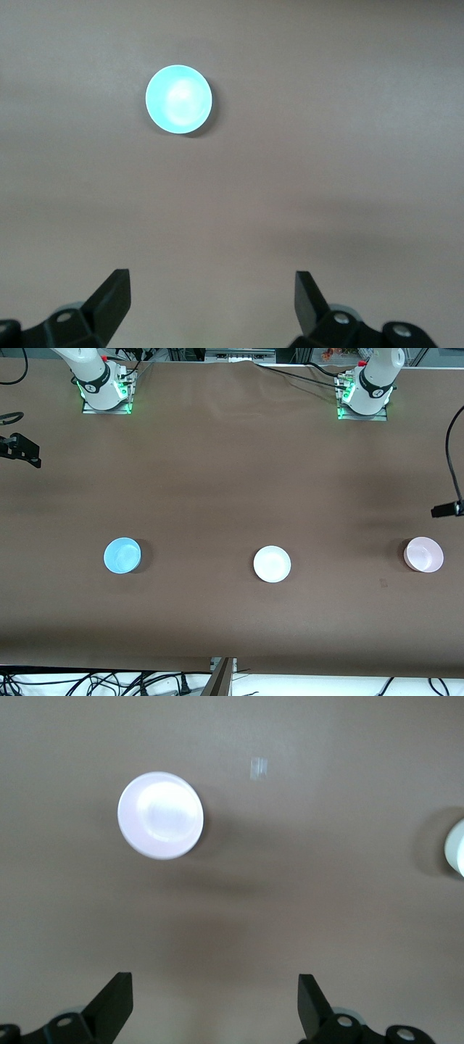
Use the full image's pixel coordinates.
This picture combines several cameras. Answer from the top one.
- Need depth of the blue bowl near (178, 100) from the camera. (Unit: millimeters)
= 538
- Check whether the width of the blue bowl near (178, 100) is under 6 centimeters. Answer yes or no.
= No
